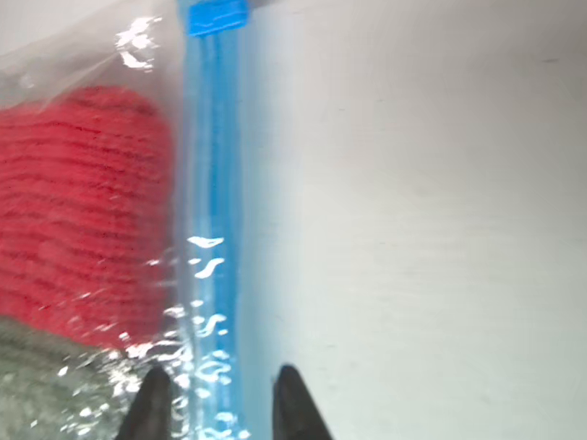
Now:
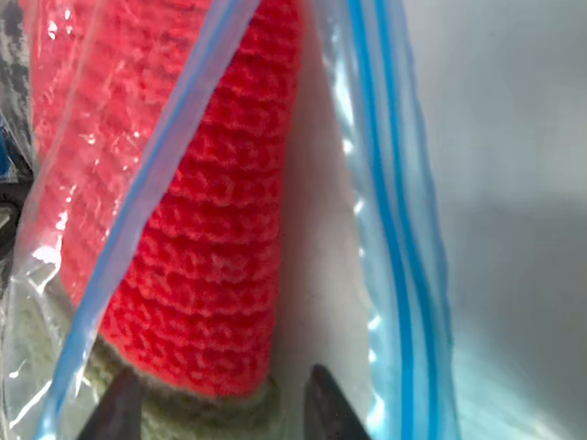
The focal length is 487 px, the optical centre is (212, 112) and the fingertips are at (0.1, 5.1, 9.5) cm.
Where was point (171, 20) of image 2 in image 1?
[122, 164]
